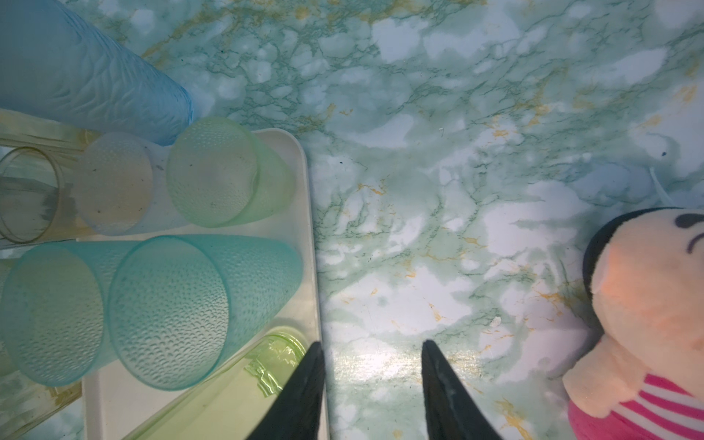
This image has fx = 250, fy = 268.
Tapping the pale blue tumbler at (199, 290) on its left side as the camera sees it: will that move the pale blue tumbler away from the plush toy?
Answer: No.
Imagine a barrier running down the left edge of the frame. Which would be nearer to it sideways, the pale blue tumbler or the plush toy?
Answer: The pale blue tumbler.
